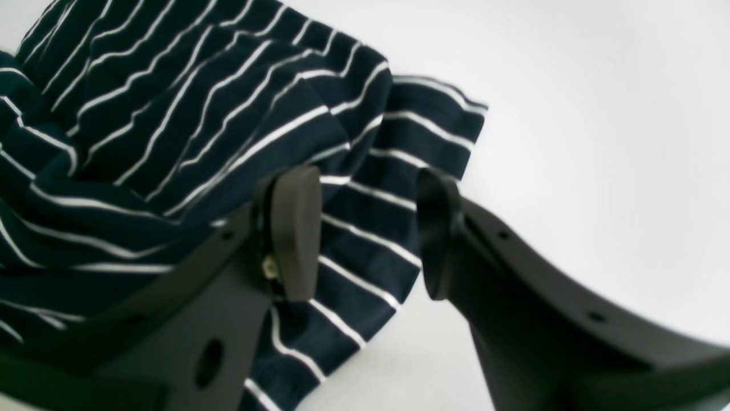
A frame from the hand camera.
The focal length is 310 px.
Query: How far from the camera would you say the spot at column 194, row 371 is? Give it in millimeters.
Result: 63 mm or so.
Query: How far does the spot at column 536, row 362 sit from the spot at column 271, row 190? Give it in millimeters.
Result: Around 74 mm, point to point.
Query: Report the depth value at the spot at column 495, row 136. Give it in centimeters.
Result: It's roughly 20.6 cm from the lens.
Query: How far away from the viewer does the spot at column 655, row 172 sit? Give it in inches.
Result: Roughly 7.5 in from the viewpoint.
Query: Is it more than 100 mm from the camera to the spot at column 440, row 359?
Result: yes
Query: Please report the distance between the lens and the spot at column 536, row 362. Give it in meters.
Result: I'd say 0.060 m.
